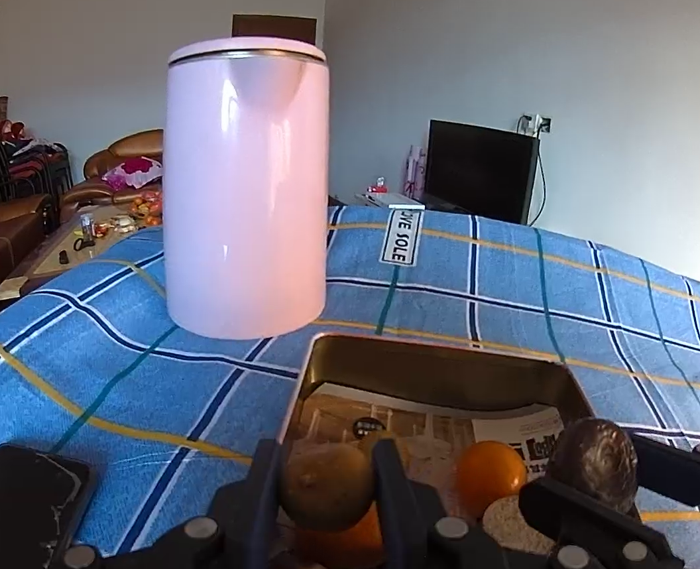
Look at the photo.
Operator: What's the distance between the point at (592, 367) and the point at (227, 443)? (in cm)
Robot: 28.9 centimeters
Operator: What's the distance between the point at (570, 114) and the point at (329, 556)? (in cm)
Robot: 182.6 centimeters
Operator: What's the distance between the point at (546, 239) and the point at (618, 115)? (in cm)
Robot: 129.4 centimeters
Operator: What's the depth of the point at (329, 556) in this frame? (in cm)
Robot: 12.5 centimeters
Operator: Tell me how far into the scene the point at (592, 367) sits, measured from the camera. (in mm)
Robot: 293 millimeters
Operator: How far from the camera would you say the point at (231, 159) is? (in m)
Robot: 0.248 meters
